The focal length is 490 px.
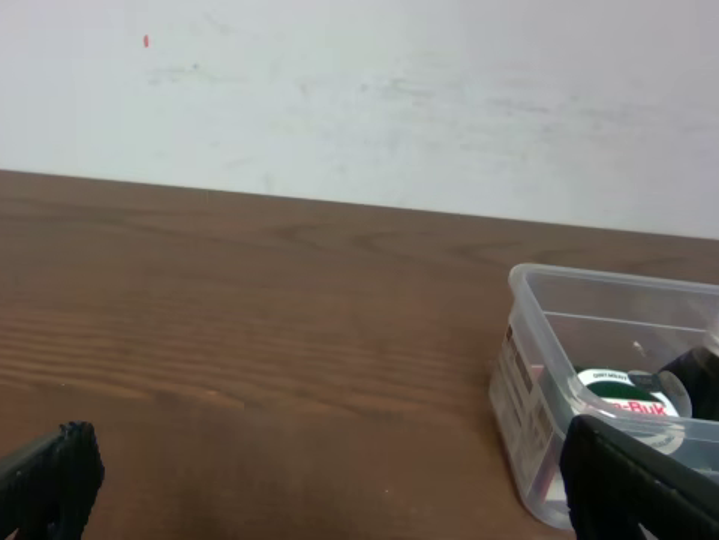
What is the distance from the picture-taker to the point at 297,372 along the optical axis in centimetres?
34.9

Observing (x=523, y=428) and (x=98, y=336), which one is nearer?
(x=523, y=428)

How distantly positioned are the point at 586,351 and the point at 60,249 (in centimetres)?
45.9

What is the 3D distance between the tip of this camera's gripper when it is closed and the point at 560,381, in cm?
17.6

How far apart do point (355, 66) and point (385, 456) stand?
16.27 inches

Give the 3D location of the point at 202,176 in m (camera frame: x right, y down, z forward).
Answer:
(-0.195, -0.116, 0.591)

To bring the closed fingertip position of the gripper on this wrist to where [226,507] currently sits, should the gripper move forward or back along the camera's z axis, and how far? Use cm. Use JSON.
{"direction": "forward", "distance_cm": 15.9}

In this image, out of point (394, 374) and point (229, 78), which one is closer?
point (394, 374)

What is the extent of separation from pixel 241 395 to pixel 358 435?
0.270ft

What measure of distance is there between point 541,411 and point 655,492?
7.90 inches

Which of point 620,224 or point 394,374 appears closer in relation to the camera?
point 394,374

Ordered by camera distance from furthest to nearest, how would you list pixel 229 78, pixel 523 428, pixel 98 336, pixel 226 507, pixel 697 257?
pixel 697 257 > pixel 229 78 > pixel 98 336 > pixel 523 428 > pixel 226 507

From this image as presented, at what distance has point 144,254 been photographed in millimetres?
454

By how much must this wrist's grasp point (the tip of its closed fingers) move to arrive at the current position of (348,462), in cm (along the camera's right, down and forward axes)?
(0.1, 8.1, 19.5)

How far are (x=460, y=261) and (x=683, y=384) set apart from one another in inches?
10.39

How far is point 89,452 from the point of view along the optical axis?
8.9 cm

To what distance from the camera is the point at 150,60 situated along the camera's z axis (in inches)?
20.39

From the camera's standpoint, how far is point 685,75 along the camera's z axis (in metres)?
0.565

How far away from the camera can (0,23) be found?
1.599ft

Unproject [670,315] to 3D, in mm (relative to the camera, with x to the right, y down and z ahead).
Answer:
(207, 31, 341)

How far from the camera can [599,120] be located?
58.4cm

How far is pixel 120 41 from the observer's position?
0.505 meters

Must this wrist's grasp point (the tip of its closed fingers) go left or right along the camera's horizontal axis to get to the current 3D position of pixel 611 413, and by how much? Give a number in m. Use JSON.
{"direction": "right", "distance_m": 0.118}

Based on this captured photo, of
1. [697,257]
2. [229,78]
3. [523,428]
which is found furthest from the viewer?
[697,257]

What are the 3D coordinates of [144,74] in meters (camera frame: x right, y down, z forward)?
(-0.241, -0.219, 0.525)

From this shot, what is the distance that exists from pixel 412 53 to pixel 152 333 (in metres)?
0.396

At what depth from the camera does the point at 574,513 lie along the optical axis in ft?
0.309
